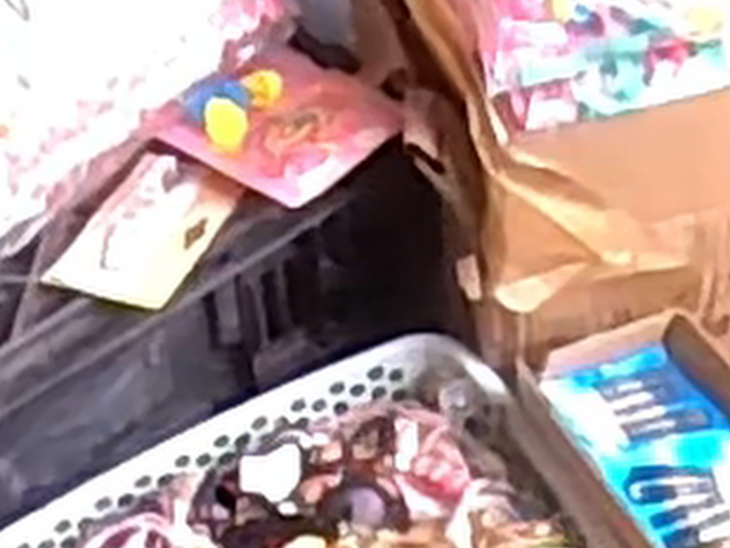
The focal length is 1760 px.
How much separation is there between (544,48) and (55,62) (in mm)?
212

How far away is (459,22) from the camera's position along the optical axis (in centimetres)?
73.6

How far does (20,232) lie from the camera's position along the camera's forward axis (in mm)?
788

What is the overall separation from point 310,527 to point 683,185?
0.229 meters

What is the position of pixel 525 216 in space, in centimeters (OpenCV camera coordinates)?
(6.9, -2.5, 75.4)

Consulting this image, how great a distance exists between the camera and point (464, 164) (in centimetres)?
76.0

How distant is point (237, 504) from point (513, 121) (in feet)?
0.734

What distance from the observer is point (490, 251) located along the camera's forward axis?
76.3cm

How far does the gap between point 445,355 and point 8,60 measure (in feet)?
0.852

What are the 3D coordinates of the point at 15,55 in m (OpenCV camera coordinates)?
(-0.149, -0.094, 0.772)

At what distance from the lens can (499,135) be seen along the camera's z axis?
73.6 cm

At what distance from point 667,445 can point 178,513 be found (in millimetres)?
225

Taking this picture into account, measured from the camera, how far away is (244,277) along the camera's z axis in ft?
2.795

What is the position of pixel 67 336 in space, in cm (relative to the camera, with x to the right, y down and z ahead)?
(-12.8, 2.7, 78.5)

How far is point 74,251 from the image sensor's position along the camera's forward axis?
2.640 ft

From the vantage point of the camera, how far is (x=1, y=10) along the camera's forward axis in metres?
0.790

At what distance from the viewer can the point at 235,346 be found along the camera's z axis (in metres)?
0.869
